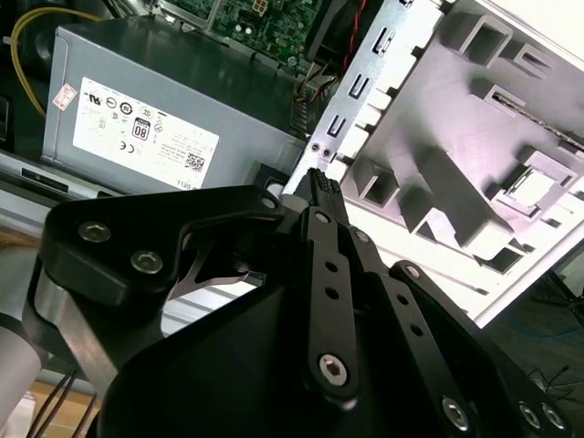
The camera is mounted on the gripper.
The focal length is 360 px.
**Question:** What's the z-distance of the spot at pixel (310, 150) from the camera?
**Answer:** Roughly 19.2 cm from the viewpoint.

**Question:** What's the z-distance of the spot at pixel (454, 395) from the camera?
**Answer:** Roughly 6.9 cm from the viewpoint.

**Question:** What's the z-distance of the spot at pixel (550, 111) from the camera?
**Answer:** Roughly 33.8 cm from the viewpoint.

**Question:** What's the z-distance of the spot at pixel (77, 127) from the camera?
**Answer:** Roughly 20.4 cm from the viewpoint.

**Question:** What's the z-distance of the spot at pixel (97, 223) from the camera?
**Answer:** Roughly 7.8 cm from the viewpoint.

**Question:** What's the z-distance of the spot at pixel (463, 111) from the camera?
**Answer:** Roughly 34.2 cm from the viewpoint.

